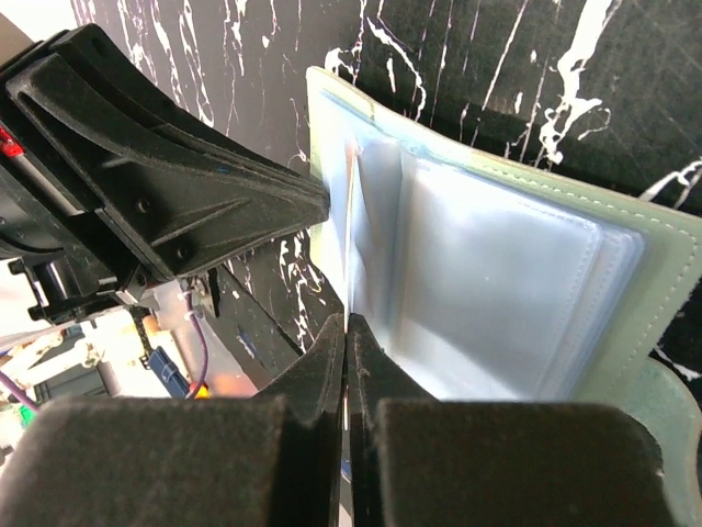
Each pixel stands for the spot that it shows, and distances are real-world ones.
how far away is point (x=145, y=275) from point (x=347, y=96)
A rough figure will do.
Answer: 0.12 meters
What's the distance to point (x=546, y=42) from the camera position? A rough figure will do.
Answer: 0.11 meters
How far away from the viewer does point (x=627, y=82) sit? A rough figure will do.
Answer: 0.10 meters
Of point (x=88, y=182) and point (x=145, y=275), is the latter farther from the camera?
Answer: yes
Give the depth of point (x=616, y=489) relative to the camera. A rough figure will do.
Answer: 0.03 meters
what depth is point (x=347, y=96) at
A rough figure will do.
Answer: 0.17 meters
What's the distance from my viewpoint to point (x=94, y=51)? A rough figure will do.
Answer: 0.17 meters
